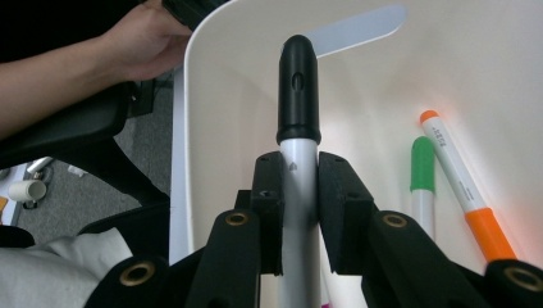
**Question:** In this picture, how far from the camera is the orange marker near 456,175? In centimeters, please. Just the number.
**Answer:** 20.6

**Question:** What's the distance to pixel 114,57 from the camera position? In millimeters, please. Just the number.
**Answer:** 277

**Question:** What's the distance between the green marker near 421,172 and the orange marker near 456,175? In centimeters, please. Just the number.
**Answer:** 2.4

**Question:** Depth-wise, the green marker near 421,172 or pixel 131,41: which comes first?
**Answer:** green marker near 421,172

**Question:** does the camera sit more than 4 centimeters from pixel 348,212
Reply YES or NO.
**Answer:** YES

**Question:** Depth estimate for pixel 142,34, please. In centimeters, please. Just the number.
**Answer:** 25.9

